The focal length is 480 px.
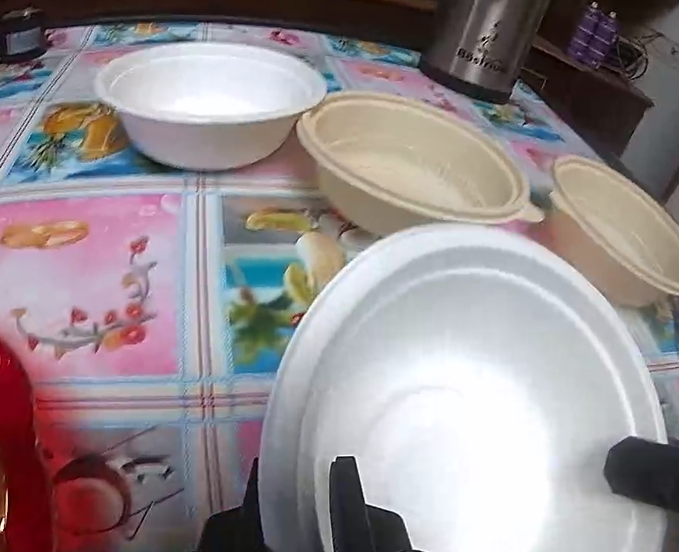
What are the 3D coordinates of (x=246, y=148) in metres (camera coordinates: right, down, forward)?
(-0.054, -0.078, 0.276)

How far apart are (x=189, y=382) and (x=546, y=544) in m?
0.150

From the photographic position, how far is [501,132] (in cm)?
48.3

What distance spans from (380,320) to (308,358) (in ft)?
0.101

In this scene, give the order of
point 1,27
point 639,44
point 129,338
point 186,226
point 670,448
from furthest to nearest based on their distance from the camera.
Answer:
1. point 639,44
2. point 1,27
3. point 186,226
4. point 129,338
5. point 670,448

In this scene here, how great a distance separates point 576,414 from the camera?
145mm

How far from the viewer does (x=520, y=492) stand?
0.458 ft

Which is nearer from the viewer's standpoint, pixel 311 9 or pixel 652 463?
pixel 652 463

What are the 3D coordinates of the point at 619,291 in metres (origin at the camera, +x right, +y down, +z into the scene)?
(0.194, 0.004, 0.291)

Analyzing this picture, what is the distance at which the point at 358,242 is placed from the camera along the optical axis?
10.85 inches

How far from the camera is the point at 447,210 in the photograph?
0.232 m

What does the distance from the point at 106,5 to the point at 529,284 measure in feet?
4.190

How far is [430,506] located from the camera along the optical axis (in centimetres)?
13.0

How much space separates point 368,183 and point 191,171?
12.4 centimetres

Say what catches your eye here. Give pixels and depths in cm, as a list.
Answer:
- large beige bowl (417, 172): 34.5 cm
- smaller beige bowl (623, 230): 37.0 cm
- flowered tablecloth (91, 273): 21.4 cm
- white bowl (211, 102): 34.2 cm
- white foam plate (464, 413): 14.5 cm

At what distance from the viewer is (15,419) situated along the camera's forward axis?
113mm

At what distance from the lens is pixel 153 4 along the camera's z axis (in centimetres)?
102.4

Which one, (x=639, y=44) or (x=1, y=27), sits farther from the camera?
(x=639, y=44)
